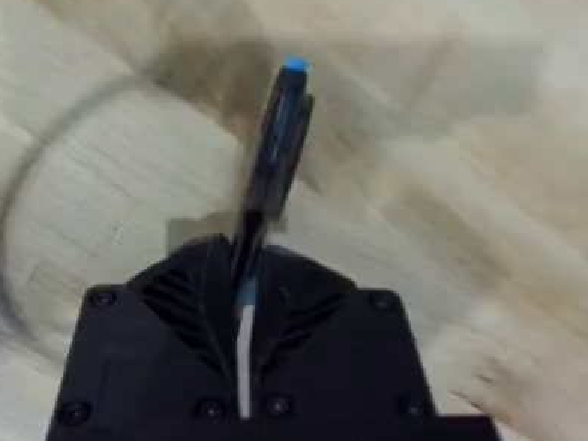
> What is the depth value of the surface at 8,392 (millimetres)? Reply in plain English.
The depth of the surface at 8,392 is 244 millimetres.
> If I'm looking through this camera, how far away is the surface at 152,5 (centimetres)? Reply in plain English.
The camera is separated from the surface at 152,5 by 21.1 centimetres.
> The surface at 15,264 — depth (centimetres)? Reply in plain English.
From where the picture was taken, the surface at 15,264 is about 22.9 centimetres away.
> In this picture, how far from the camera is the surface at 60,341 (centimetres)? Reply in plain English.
The estimated depth of the surface at 60,341 from the camera is 24.2 centimetres.
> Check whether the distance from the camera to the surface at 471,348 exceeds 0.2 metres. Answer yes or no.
Yes
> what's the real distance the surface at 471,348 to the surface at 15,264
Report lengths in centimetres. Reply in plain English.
In the real scene, the surface at 471,348 and the surface at 15,264 are separated by 21.7 centimetres, point to point.
